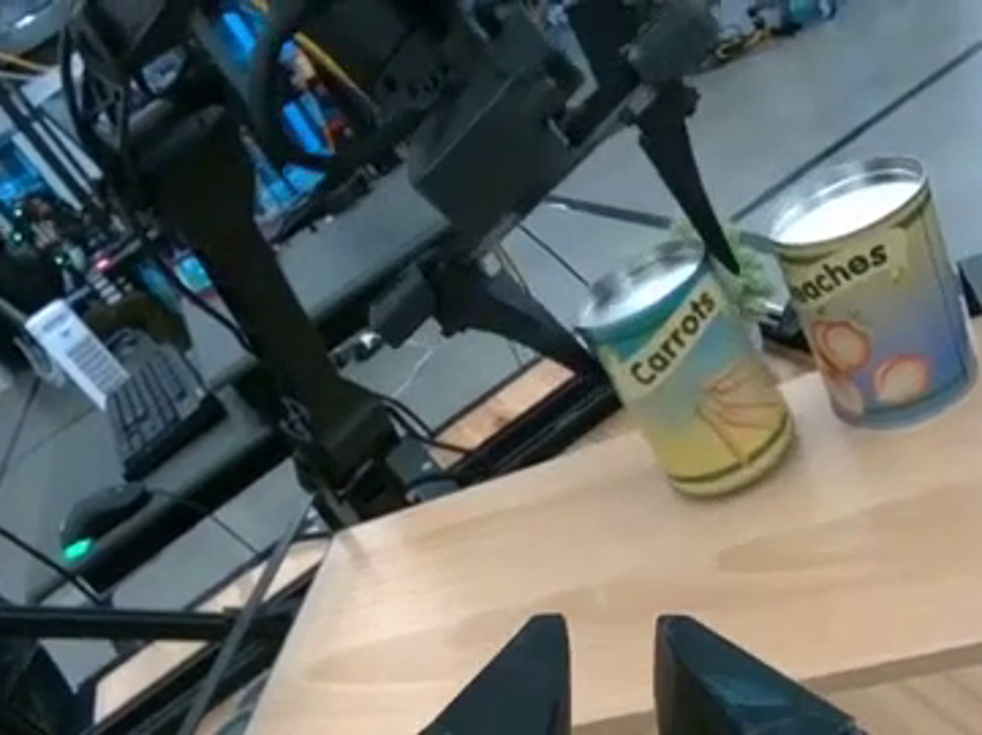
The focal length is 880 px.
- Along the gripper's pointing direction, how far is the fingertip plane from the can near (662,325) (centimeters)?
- approximately 27.8 cm
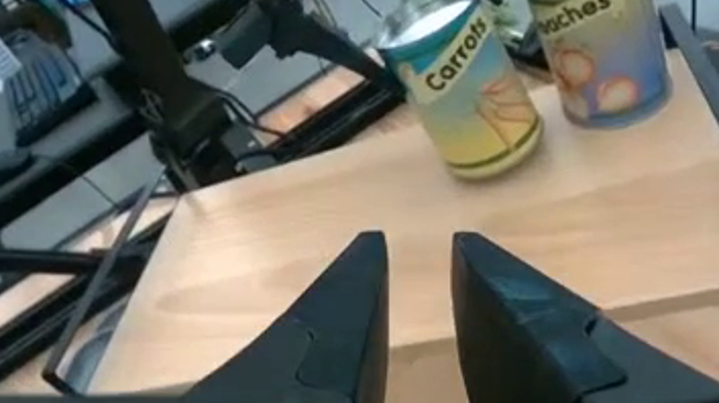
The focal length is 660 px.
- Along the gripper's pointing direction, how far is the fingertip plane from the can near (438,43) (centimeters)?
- approximately 26.3 cm
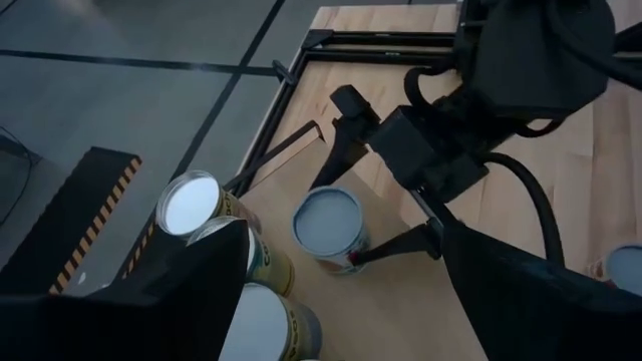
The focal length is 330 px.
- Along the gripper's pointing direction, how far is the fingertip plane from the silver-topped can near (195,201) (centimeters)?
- approximately 18.2 cm
